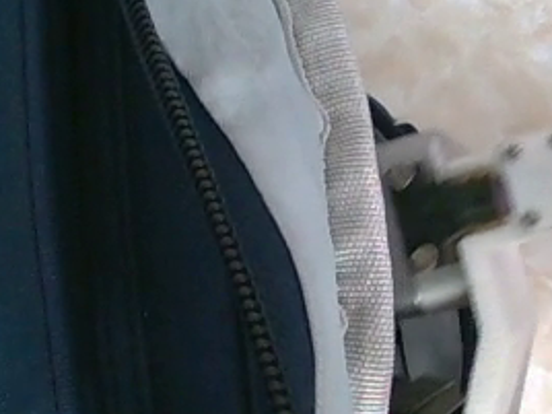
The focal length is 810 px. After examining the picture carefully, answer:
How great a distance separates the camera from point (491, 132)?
0.39 meters

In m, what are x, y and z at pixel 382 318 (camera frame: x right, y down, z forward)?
(0.016, 0.016, 0.118)

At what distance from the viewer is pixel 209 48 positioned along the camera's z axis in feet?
0.38

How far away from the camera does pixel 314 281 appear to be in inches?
4.20

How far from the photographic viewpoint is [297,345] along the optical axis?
0.10 metres

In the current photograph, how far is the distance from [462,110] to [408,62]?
34 millimetres

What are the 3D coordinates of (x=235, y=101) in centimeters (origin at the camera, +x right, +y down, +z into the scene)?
(-0.5, -1.4, 11.3)

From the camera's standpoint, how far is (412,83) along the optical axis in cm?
38.2

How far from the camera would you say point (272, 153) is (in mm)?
111

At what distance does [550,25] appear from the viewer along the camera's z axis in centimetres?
40.7

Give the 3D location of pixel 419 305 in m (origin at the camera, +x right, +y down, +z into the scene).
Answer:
(0.031, 0.021, 0.172)

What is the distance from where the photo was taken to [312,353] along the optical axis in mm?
103

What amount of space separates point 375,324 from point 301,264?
18mm

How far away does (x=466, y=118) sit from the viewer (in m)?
0.39
